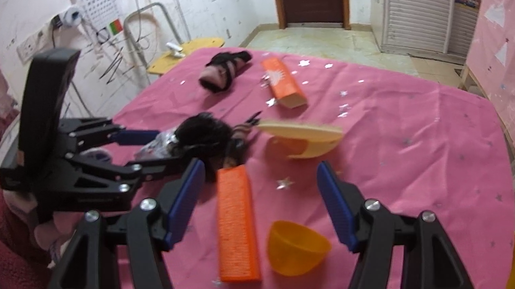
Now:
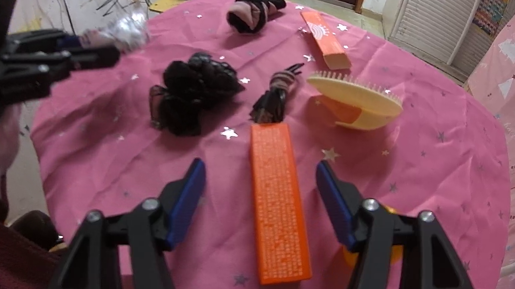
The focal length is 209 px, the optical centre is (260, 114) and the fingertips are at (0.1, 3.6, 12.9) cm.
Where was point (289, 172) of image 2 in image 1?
[243, 201]
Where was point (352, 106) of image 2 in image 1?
[300, 140]
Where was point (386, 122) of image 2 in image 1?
[333, 146]
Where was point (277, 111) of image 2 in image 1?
[241, 155]
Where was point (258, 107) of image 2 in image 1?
[223, 156]
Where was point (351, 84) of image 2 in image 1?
[290, 126]
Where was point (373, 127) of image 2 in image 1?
[321, 153]
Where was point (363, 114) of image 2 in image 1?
[310, 145]
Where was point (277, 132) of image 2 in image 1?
[236, 173]
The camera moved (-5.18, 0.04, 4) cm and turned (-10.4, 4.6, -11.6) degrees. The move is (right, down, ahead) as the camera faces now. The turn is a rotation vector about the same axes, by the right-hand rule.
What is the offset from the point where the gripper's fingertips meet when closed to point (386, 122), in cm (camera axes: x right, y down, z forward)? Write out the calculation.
Same point in image 1: (333, 146)
Lens distortion: too large to triangulate
Depth by eye ≈ 13.5 cm
Right of the camera ≈ 9.4 cm
Down from the camera ≈ 0.6 cm
From the fingertips = (right, down, depth) - fingertips = (9.4, 0.6, 13.5) - (0.1, 3.6, 12.9) = (9.3, -3.0, 0.6) cm
Between the fingers? no
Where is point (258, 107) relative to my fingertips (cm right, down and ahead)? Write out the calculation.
Same point in image 1: (223, 156)
Lens distortion: small
With the camera's turn undone = (223, 156) rotated by (10.4, -4.6, 11.6) degrees = (202, 108)
Disparity in x = 202 - 258 = -56 px
Pixels from centre = 202 - 260 = -58 px
Depth = (focal length * move right - pixels from centre * move ahead) / disparity = (209 * (-5.18) - (-58) * 4) / (-56) = (-1082.62 - (-232)) / (-56) = -850.62 / (-56) = 15.2 cm
Right of the camera = (x - centre x) * depth / focal length = (258 - 260) * 15.2 / 209 = -0.1 cm
Down from the camera = (y - centre y) * depth / focal length = (107 - 114) * 15.2 / 209 = -0.5 cm
From the fingertips = (right, down, depth) - fingertips = (-0.1, -0.5, 15.2) - (0.1, 3.6, 12.9) = (-0.2, -4.1, 2.3) cm
Between the fingers? no
